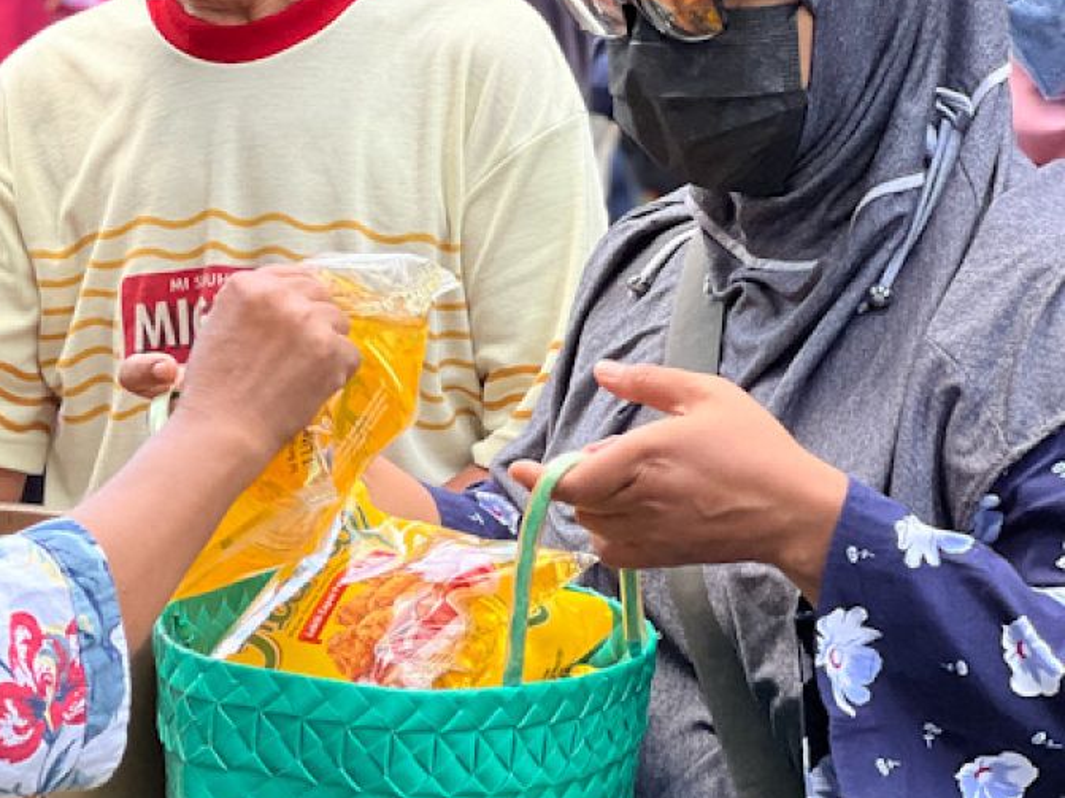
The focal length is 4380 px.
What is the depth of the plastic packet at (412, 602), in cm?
256.8
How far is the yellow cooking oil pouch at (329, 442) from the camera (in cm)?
258.9
